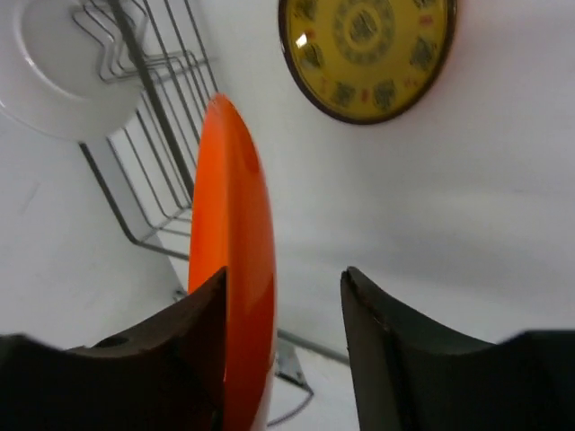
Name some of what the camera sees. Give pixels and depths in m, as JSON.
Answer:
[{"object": "yellowish plate", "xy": [368, 54], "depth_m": 0.278}]

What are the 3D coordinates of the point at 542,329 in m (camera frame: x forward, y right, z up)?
(0.301, 0.216, -0.097)

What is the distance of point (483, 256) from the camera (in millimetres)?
306

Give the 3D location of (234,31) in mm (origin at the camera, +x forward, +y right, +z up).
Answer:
(364, -59, 193)

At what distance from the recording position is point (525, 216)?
26.9 cm

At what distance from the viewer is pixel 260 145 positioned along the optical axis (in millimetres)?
422

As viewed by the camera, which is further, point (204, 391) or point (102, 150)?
point (102, 150)

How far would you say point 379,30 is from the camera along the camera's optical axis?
0.865 ft

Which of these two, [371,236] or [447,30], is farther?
[371,236]

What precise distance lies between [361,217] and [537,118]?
0.180 metres

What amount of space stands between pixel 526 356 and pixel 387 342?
4.2 cm

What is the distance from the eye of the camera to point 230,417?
0.367ft

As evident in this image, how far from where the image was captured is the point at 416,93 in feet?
0.859

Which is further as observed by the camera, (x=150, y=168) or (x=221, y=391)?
(x=150, y=168)

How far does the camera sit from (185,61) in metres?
0.435

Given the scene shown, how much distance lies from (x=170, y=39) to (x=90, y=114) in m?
0.133

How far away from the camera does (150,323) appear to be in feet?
0.285

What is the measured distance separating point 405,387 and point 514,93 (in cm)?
24.3
